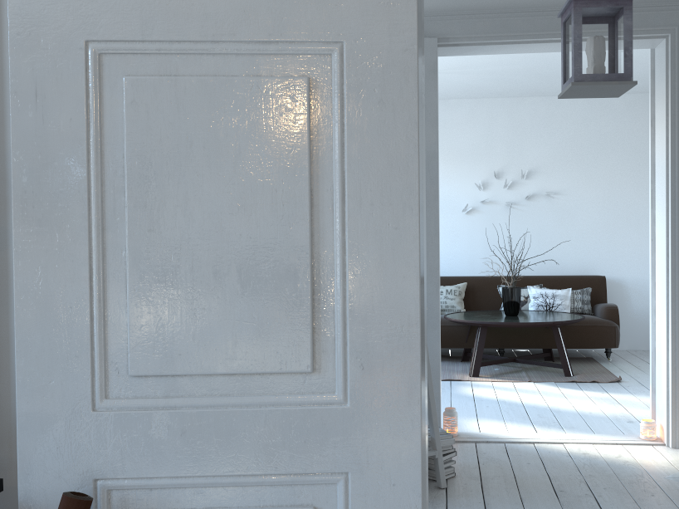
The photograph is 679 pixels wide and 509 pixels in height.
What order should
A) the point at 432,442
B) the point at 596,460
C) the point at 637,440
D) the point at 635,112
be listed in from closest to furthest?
the point at 432,442, the point at 596,460, the point at 637,440, the point at 635,112

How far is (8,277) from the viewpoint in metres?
1.41

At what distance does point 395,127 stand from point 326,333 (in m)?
0.36

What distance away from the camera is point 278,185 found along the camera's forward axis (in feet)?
4.02

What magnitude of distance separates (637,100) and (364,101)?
7554 mm

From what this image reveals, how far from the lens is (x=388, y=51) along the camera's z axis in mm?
1225

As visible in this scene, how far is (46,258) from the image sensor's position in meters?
1.22

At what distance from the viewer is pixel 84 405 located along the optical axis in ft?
4.02

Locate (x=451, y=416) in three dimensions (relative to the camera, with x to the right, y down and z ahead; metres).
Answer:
(0.67, 0.97, 4.37)

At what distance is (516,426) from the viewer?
4.66m

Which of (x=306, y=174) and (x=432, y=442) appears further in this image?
(x=432, y=442)

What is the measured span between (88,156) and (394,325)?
1.89ft

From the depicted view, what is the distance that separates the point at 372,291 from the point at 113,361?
0.44 metres

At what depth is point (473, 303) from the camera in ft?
25.9

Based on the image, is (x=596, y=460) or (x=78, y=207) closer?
(x=78, y=207)

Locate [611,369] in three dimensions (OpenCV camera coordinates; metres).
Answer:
(2.54, 1.07, 6.75)

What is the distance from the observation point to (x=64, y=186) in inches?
48.1

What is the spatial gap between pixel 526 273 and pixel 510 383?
2232mm

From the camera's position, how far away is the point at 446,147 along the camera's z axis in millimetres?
8224

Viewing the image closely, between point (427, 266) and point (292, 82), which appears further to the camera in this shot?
point (427, 266)

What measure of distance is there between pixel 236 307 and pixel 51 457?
1.28 ft

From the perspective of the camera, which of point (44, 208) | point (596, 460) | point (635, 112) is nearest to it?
point (44, 208)

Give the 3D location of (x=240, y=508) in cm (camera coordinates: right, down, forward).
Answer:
(-17, 43, 123)
